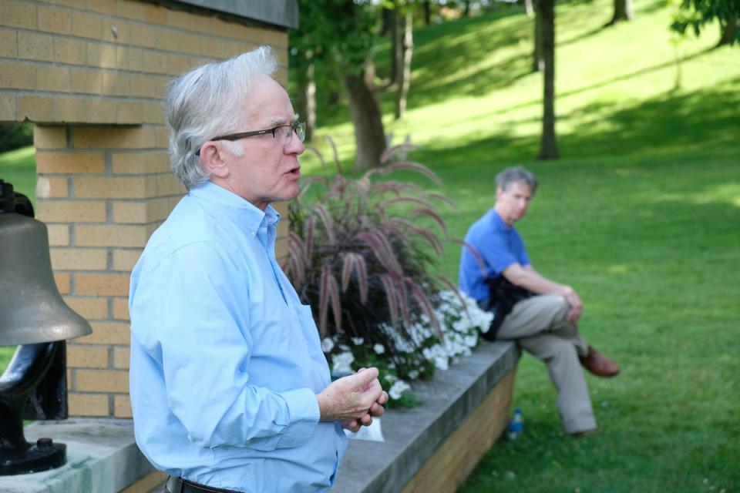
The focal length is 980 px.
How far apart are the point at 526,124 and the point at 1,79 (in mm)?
27094

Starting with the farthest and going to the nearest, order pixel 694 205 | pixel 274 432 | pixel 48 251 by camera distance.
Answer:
pixel 694 205, pixel 48 251, pixel 274 432

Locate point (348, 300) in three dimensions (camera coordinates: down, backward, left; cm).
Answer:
(29, -537, 12)

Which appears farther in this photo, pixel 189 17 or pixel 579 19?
pixel 579 19

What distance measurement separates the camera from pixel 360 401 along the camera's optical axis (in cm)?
230

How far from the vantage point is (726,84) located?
28078mm

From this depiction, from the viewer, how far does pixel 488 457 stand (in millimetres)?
6090

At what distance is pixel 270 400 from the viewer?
82.8 inches

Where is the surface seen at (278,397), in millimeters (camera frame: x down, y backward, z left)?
(328, -2133, 198)

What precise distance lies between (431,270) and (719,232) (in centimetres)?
872

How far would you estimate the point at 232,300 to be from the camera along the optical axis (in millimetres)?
2090

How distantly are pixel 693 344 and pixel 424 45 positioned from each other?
119 ft

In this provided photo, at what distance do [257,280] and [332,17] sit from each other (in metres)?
21.6

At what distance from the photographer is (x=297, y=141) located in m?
2.33

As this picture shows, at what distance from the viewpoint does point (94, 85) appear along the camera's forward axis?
327cm

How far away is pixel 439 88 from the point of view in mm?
36938

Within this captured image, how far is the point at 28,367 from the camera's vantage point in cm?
309

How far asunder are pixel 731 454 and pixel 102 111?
167 inches

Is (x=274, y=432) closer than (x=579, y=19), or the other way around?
(x=274, y=432)

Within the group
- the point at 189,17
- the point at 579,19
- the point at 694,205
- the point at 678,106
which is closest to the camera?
the point at 189,17

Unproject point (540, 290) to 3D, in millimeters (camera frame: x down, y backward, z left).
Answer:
(291, -6586, -1142)

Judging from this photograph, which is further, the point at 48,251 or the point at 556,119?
the point at 556,119

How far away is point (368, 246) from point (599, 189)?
13.8 meters
